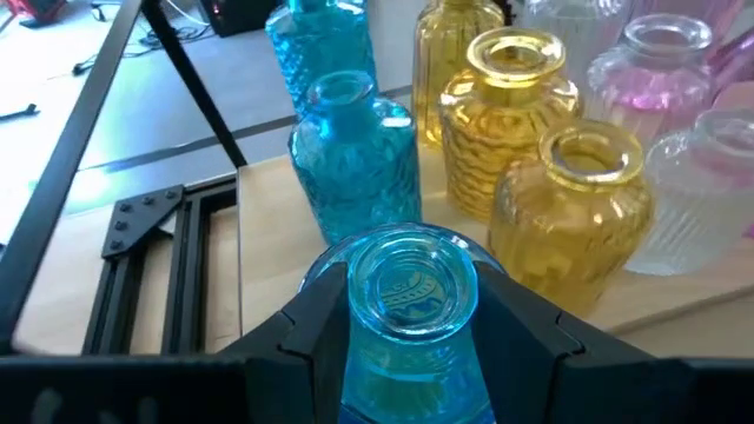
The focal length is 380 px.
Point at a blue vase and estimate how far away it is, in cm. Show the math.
Location: (351, 145)
Edges: (295, 168), (413, 137)
Span in the image = √((413 − 295)² + (168 − 137)²) = 122 px
Actual span ≈ 5.7 cm
Depth = focal length × actual span / span in the image = 380 × 5.7 / 122 = 17.8 cm
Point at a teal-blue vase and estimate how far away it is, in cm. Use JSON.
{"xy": [415, 382], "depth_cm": 9.7}
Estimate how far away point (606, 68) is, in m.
0.196
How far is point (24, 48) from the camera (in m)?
2.757
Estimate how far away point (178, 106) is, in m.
2.091
